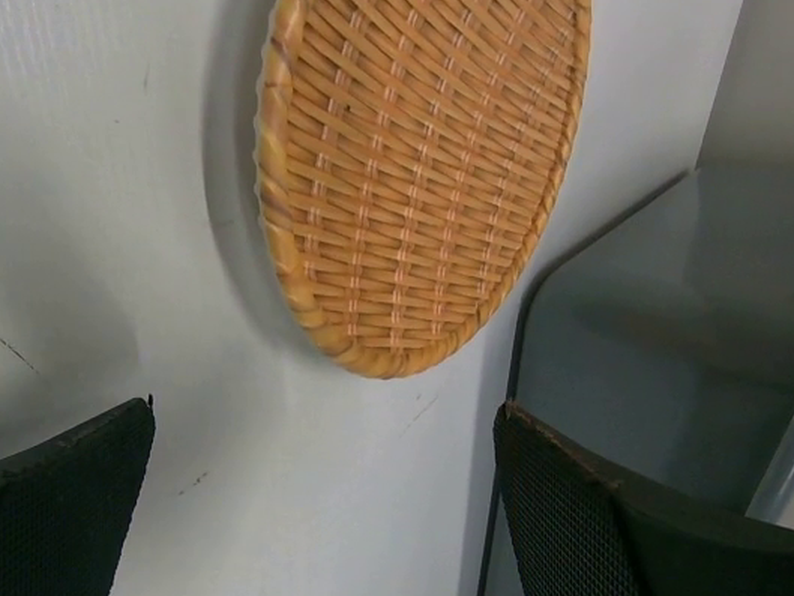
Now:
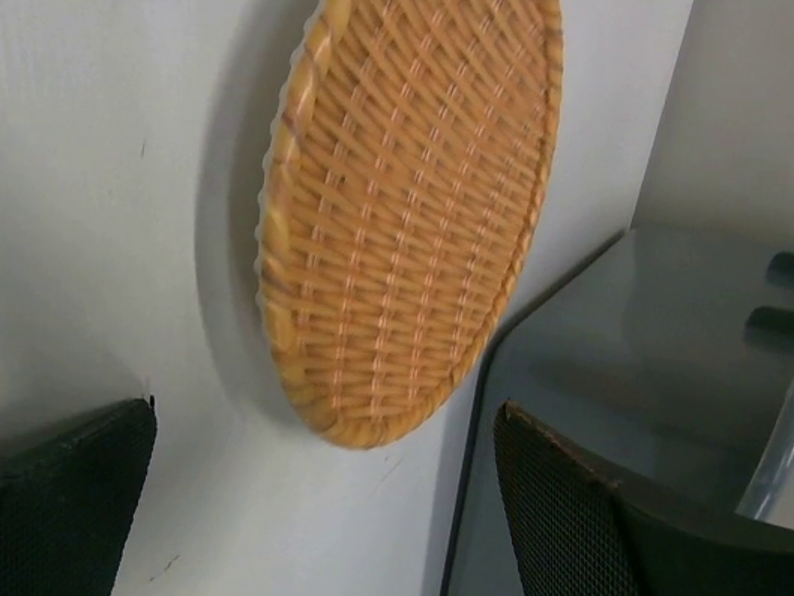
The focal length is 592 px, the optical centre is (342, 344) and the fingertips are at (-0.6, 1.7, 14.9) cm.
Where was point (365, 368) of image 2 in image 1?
[382, 299]
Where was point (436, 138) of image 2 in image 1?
[451, 68]
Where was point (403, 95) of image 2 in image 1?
[410, 22]
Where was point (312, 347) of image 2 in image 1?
[322, 274]
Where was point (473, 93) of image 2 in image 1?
[490, 20]
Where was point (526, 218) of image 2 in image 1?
[557, 151]
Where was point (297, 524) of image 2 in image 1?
[324, 453]
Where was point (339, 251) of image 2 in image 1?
[349, 181]
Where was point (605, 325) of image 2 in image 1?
[657, 268]
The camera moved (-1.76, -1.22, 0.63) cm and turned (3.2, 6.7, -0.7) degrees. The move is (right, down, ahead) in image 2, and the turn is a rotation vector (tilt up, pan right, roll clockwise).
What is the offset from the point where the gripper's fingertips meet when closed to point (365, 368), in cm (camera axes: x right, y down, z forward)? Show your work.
Same point in image 1: (382, 299)
Lens distortion: small
Without the rotation = (382, 299) rotated by (-3.2, -6.7, 0.7) degrees = (313, 332)
Disparity in x = 313 - 365 = -52 px
Pixels from centre = 313 - 342 = -29 px
Depth = (focal length · move right - pixels from centre · move ahead) / disparity = (592 · (-1.76) - (-29) · 0.63) / (-52) = (-1041.92 - (-18.27)) / (-52) = -1023.65 / (-52) = 19.7 cm
Right of the camera = (x - centre x) · depth / focal length = (365 - 342) · 19.7 / 592 = 0.8 cm
Down from the camera = (y - centre y) · depth / focal length = (368 - 344) · 19.7 / 592 = 0.8 cm
Offset = (right, down, depth) - fingertips = (0.8, 0.8, 19.7) - (-0.6, 1.7, 14.9) = (1.4, -0.9, 4.8) cm
Would the fingertips close on that exact spot? no
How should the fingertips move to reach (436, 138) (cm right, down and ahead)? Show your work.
Same point in image 1: (451, 68)
Lens distortion: small
Without the rotation = (451, 68) rotated by (-3.2, -6.7, 0.7) degrees = (382, 112)
Disparity in x = 382 - 436 = -54 px
Pixels from centre = 382 - 342 = 40 px
Depth = (focal length · move right - pixels from centre · move ahead) / disparity = (592 · (-1.76) - 40 · 0.63) / (-54) = (-1041.92 - 25.2) / (-54) = -1067.12 / (-54) = 19.8 cm
Right of the camera = (x - centre x) · depth / focal length = (436 - 342) · 19.8 / 592 = 3.1 cm
Down from the camera = (y - centre y) · depth / focal length = (138 - 344) · 19.8 / 592 = -6.9 cm
Offset = (right, down, depth) - fingertips = (3.1, -6.9, 19.8) - (-0.6, 1.7, 14.9) = (3.7, -8.6, 4.9) cm
Would the fingertips close on that exact spot? no
